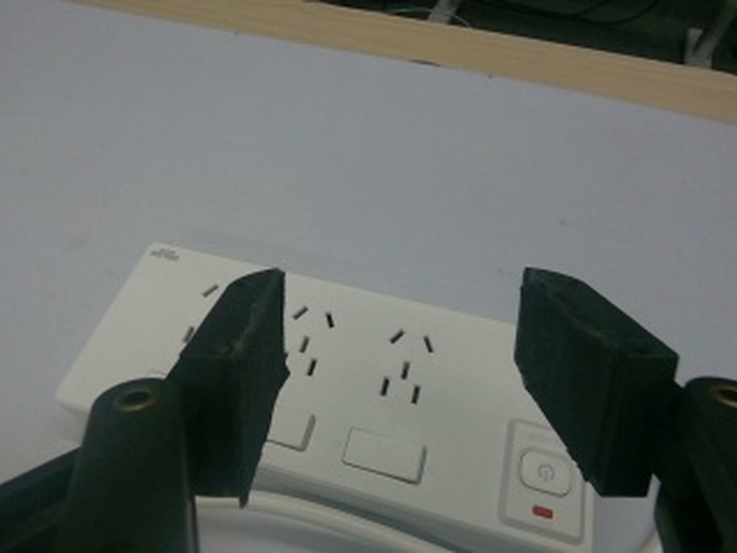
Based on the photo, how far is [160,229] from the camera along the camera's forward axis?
28.1 cm

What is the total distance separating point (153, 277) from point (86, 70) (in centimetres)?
23.6

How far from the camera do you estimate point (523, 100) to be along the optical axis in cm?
34.4

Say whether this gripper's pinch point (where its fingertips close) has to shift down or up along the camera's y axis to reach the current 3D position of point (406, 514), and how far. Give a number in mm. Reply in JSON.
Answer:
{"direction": "down", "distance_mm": 79}

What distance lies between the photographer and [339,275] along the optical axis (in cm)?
26.3

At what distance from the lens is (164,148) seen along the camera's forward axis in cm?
31.9

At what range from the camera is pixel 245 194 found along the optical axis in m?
0.296

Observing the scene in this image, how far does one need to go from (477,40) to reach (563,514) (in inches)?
14.50

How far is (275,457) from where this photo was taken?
18.7 cm

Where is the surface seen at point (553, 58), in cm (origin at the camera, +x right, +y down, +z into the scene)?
(14.8, -17.4, 40.0)

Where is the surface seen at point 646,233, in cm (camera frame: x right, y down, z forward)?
(15.3, -2.4, 27.8)

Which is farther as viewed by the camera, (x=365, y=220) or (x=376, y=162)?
(x=376, y=162)

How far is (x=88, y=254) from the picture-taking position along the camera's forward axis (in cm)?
27.1

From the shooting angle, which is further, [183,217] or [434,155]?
[434,155]

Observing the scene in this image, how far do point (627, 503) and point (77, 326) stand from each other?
0.858ft

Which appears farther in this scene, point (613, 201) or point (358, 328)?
point (613, 201)

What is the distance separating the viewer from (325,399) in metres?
0.199

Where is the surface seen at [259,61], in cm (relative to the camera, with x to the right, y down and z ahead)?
(-8.2, -16.2, 37.3)

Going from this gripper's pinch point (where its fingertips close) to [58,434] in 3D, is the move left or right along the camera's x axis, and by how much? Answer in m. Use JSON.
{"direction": "left", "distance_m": 0.142}

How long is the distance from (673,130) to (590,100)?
0.055 metres

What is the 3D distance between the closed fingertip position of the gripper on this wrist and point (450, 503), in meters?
0.102

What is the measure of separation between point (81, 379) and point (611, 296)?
0.249m

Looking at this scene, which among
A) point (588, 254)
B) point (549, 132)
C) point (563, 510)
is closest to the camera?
point (563, 510)

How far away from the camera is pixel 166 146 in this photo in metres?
0.321

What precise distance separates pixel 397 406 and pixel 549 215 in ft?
0.501

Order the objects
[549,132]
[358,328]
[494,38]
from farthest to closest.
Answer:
[494,38] → [549,132] → [358,328]

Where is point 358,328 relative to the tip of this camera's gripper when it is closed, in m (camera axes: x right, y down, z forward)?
(-0.011, 0.016, 0.105)
